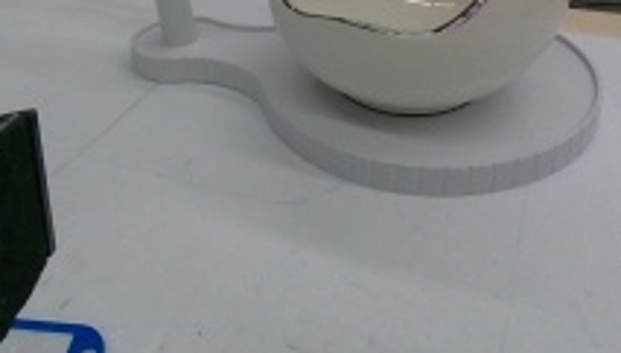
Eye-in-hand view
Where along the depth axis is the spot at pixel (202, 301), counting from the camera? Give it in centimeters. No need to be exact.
23cm.
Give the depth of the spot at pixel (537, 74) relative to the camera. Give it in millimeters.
320mm.
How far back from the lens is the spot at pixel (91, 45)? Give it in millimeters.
395mm.
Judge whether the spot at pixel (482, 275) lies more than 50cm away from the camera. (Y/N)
N.
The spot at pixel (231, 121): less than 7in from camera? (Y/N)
N.
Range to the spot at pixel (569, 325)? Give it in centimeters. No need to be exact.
22cm.
